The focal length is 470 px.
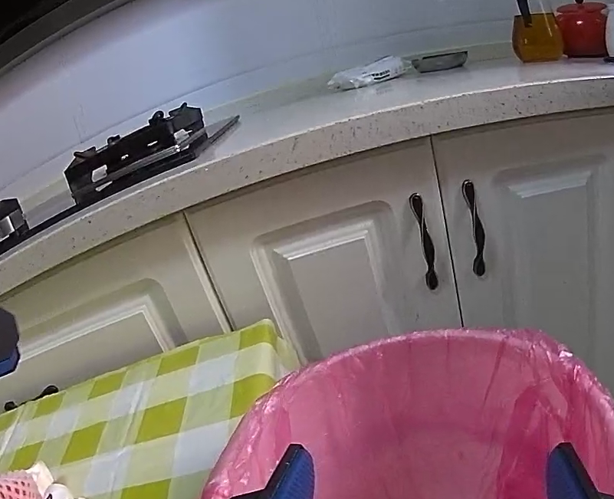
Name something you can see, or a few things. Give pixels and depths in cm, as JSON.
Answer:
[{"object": "table", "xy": [159, 415], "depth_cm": 46.6}, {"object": "stove", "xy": [151, 147], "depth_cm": 72.2}, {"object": "pink liner", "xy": [427, 339], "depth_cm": 32.1}]

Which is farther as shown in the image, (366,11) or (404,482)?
(366,11)

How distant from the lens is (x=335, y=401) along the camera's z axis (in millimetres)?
333

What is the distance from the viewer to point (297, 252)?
573 mm

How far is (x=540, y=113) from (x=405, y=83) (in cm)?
30.7

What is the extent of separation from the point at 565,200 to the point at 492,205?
0.106 metres

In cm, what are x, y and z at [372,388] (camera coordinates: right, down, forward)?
(4.8, 10.3, 34.0)

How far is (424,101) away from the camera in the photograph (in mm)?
479

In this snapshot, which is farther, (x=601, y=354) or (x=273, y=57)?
(x=273, y=57)

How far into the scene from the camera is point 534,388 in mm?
269

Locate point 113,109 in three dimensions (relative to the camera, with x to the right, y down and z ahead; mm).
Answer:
(-475, -346, 1040)

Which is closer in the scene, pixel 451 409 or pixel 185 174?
pixel 451 409

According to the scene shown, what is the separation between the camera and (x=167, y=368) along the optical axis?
54.8 cm

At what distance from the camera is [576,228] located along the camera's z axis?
564mm

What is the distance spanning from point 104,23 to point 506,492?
118.8cm

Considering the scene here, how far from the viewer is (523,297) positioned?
60.2 cm

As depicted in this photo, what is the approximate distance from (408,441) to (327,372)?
0.099m

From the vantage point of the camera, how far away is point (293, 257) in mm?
573
